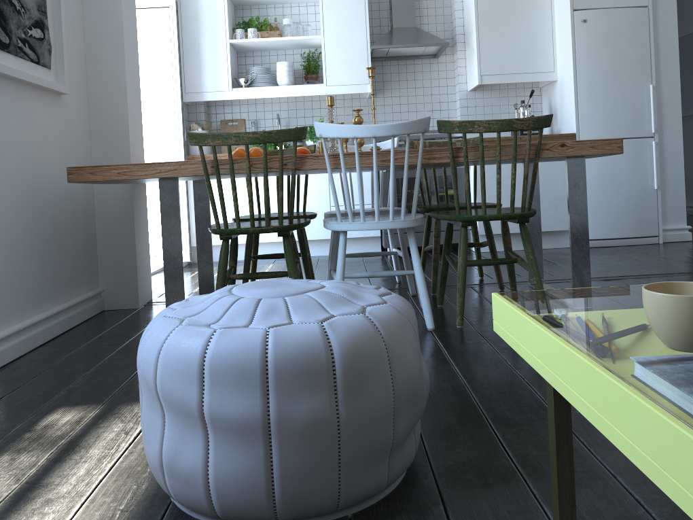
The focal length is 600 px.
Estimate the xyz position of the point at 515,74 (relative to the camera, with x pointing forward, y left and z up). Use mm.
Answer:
(4714, -1371, 1499)

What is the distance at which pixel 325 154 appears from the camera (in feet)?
7.59

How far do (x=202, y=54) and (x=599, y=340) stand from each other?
5.70 m

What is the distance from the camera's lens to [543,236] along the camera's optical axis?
464 centimetres

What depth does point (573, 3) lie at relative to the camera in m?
4.34

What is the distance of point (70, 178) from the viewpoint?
92.3 inches

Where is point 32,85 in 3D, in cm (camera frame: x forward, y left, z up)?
(246, 132, 73)

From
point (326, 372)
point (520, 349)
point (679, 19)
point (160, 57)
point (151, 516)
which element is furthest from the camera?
point (160, 57)

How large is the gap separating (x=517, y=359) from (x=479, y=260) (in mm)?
699

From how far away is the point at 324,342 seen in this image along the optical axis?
106 centimetres

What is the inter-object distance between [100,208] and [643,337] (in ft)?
20.5

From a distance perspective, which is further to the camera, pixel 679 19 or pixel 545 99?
pixel 679 19

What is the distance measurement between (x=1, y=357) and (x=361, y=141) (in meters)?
1.76

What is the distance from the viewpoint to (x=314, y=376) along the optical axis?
3.44 ft

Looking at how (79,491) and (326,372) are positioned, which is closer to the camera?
(326,372)

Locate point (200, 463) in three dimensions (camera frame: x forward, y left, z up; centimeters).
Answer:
(108, 25, -35)

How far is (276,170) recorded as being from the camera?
2354 mm

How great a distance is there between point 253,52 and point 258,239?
8.26ft

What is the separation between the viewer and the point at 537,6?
4640 millimetres

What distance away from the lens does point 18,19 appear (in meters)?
2.33

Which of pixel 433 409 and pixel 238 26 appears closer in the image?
pixel 433 409

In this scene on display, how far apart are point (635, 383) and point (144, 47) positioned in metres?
12.2

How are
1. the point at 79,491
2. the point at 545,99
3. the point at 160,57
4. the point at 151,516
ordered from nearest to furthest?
1. the point at 151,516
2. the point at 79,491
3. the point at 545,99
4. the point at 160,57
